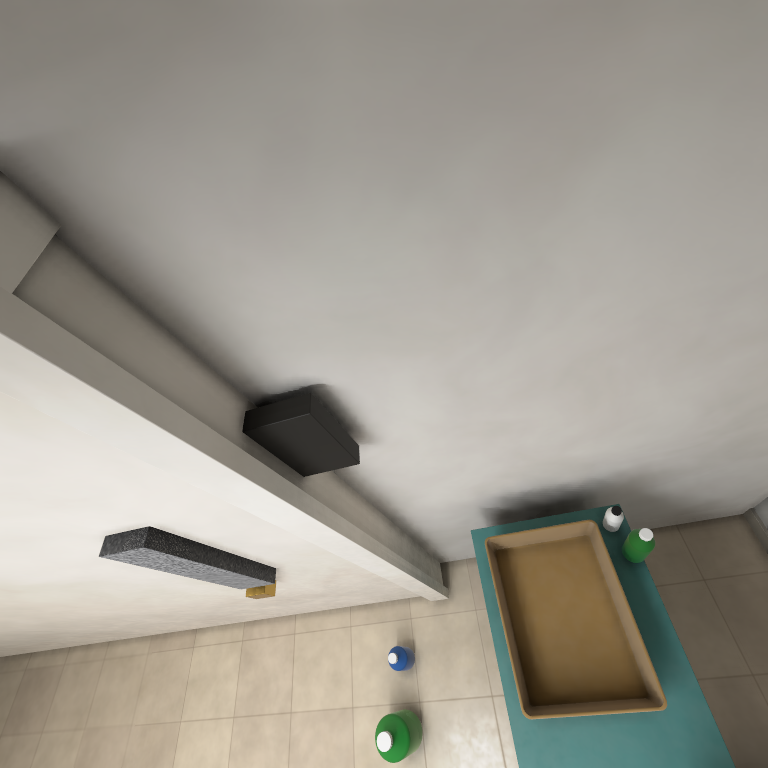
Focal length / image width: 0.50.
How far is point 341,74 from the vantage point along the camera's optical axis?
400 mm

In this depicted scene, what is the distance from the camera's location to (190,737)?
216.4 centimetres

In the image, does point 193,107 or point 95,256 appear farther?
point 95,256

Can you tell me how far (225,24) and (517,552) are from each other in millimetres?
1443

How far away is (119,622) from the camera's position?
2.072 m

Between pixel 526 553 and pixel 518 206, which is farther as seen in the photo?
pixel 526 553

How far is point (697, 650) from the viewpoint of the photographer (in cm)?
168.6

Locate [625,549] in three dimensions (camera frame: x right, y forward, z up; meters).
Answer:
(0.721, 1.181, -0.494)

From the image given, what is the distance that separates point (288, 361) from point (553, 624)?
3.679ft

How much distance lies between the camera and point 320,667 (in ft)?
7.009

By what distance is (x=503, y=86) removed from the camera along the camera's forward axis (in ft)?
1.377

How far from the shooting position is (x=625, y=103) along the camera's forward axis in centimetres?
44.2

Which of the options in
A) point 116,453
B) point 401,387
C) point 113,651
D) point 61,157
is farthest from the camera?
point 113,651

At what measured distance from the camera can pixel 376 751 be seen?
1.863 metres

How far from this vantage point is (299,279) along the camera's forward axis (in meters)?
0.598

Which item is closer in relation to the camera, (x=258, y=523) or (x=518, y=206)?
(x=518, y=206)

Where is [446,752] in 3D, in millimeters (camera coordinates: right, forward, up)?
(281, 1778, -1656)

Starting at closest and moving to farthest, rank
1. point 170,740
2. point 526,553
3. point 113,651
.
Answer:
1. point 526,553
2. point 170,740
3. point 113,651

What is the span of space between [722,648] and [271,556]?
191.1 centimetres

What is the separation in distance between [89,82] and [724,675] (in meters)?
2.564

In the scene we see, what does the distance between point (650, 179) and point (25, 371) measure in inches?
31.47

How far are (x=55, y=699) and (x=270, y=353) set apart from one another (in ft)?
11.055

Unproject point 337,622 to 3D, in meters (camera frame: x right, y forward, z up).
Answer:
(-0.262, 2.231, -1.345)
